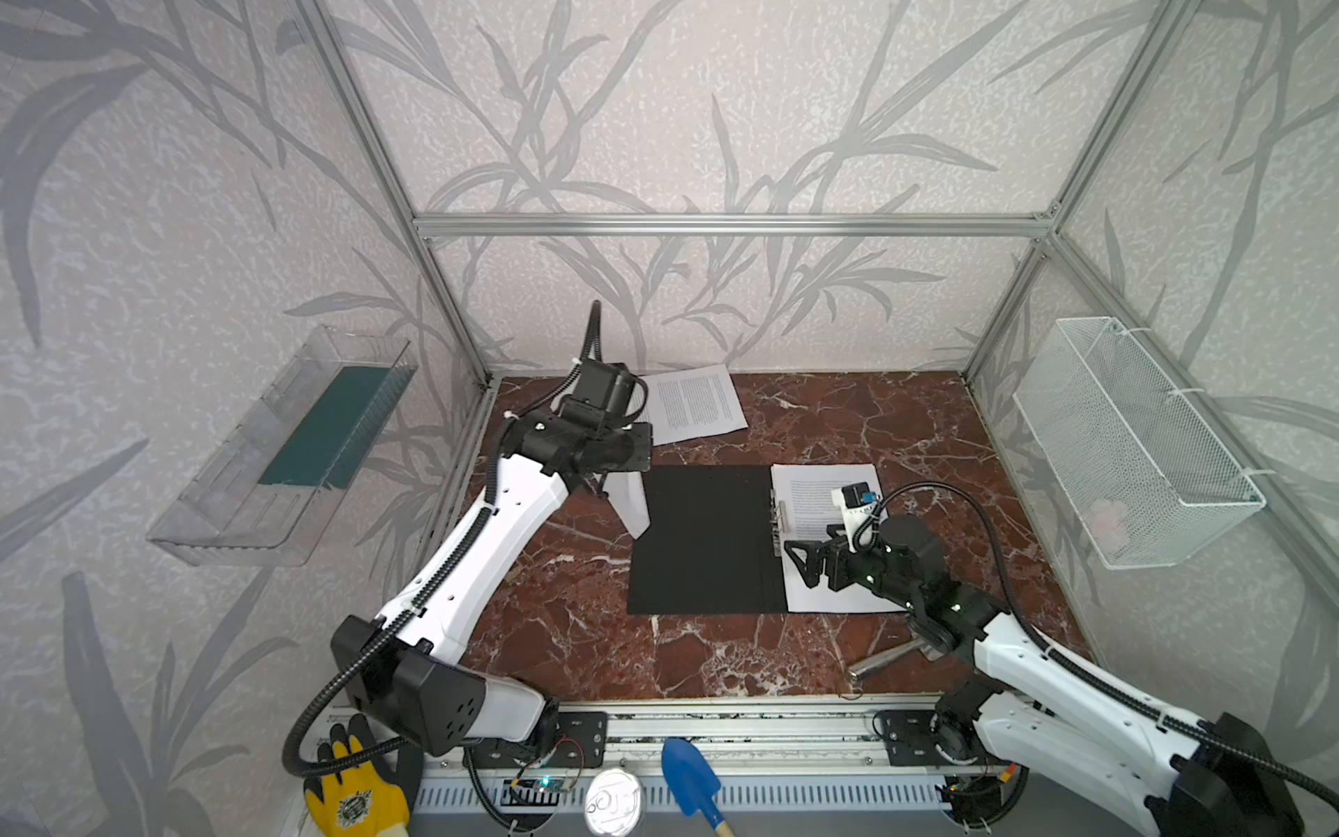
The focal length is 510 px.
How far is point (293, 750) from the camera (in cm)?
36.9
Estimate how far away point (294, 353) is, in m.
0.713
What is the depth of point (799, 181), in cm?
92.6
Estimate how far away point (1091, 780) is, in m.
0.513
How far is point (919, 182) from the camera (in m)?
0.928
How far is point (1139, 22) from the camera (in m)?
0.749
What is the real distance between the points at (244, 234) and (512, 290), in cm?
48.5
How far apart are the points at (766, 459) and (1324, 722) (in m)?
0.808
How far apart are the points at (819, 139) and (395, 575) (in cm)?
108.0
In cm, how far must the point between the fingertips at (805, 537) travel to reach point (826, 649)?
19.5
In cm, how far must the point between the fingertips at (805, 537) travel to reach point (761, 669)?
22.5
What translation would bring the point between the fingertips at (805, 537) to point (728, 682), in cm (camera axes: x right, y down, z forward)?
-12.3, 22.8, -0.5
